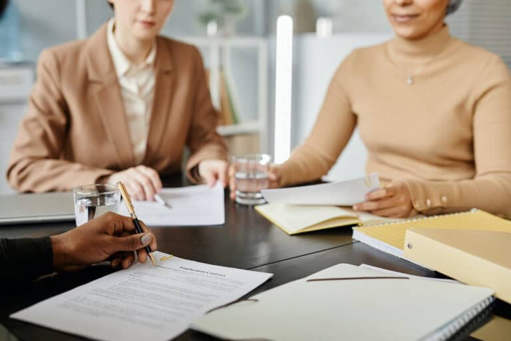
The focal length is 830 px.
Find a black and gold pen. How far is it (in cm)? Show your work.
Position in the image: (134, 217)
Edge pixels: (119, 181), (155, 266)
Apparent size = √((155 − 119)² + (266 − 181)²) = 92 px
Actual size ≈ 13.7 cm
Depth = focal length × actual size ÷ apparent size = 830 × 13.7 ÷ 92 = 123.6 cm
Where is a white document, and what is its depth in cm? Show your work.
Position in the image: (325, 193)
Edge pixels: (265, 198), (379, 186)
Apparent size = √((379 − 265)² + (198 − 186)²) = 115 px
Actual size ≈ 20.0 cm
Depth = focal length × actual size ÷ apparent size = 830 × 20.0 ÷ 115 = 144.3 cm
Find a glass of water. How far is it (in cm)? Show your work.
Position in the image: (251, 178)
Edge pixels: (248, 204), (253, 154)
Apparent size = √((253 − 248)² + (204 − 154)²) = 50 px
Actual size ≈ 9.7 cm
Depth = focal length × actual size ÷ apparent size = 830 × 9.7 ÷ 50 = 161.0 cm
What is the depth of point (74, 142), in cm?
180.6
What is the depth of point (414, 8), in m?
1.660
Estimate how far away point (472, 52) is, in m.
1.705
